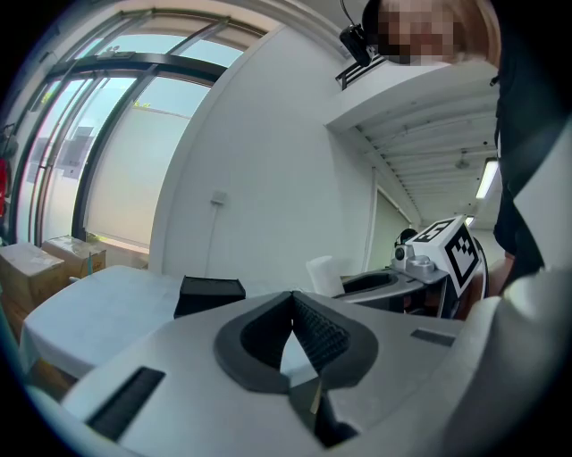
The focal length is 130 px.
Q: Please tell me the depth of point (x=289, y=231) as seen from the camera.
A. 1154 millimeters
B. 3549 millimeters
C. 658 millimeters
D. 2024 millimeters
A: A
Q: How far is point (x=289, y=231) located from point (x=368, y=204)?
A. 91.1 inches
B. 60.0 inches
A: B
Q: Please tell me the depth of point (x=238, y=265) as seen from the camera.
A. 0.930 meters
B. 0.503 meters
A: A
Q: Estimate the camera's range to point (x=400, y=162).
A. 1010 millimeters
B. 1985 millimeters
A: B
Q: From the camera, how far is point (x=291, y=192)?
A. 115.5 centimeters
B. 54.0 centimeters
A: A
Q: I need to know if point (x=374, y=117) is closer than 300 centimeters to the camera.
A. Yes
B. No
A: A
